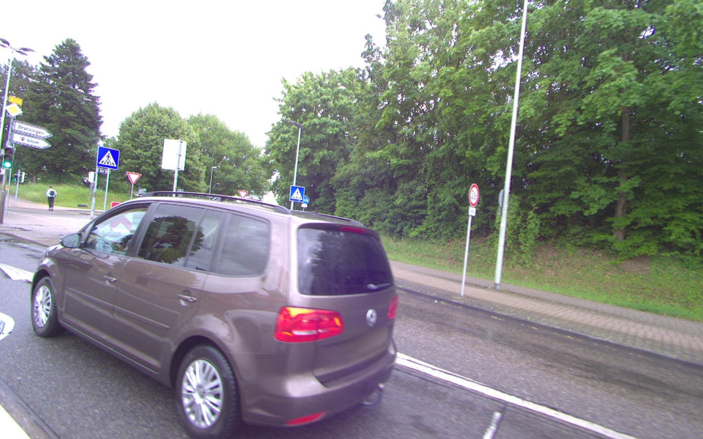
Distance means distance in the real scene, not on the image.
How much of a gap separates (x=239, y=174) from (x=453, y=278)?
63476 millimetres

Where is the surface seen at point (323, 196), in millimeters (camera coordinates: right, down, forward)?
(-2456, -2637, 30038)

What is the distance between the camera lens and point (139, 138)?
4820cm

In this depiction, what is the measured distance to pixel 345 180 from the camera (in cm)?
2796

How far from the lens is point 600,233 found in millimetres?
15038

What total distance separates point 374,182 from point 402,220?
6.90 meters

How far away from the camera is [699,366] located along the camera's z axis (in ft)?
20.0

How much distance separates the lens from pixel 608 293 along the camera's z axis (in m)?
12.9

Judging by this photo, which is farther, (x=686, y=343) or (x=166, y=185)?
(x=166, y=185)

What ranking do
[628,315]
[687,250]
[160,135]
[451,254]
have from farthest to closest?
[160,135], [451,254], [687,250], [628,315]

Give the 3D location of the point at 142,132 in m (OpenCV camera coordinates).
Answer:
(-31.07, -13.75, 53.46)

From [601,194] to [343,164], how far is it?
1737 centimetres

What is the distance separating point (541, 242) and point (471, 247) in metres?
3.11

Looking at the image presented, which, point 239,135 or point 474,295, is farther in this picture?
point 239,135

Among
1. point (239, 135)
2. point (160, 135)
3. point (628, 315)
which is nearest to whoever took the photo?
point (628, 315)

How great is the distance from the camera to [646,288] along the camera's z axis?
12.7m

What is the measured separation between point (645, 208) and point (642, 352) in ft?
31.3

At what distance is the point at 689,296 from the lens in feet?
39.5

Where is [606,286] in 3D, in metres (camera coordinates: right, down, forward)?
(9.29, 2.03, 13.26)

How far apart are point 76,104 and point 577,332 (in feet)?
192

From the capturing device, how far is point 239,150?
7536 centimetres

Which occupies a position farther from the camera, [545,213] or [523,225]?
[545,213]

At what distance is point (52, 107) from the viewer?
145ft
